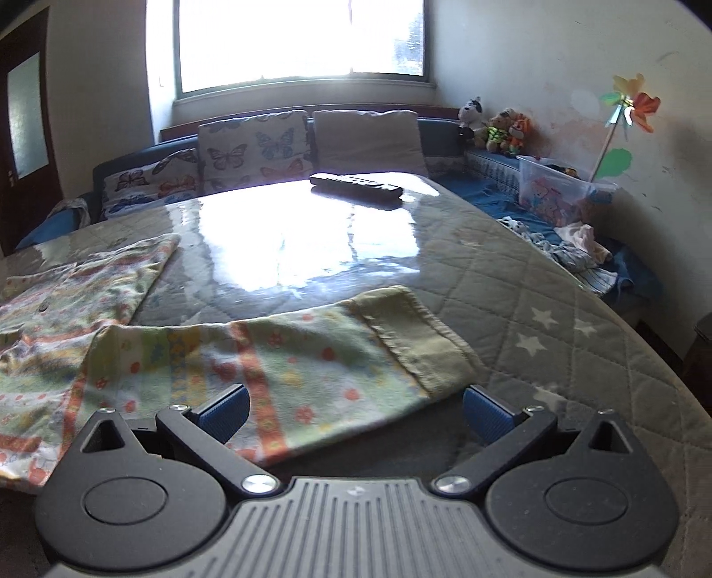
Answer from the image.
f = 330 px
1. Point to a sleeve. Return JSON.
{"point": [311, 355]}
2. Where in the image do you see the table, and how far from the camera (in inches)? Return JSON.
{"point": [556, 311], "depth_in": 9.1}
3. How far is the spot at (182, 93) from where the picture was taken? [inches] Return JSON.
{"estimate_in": 74.8}
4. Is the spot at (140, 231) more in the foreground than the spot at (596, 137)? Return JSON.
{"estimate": true}
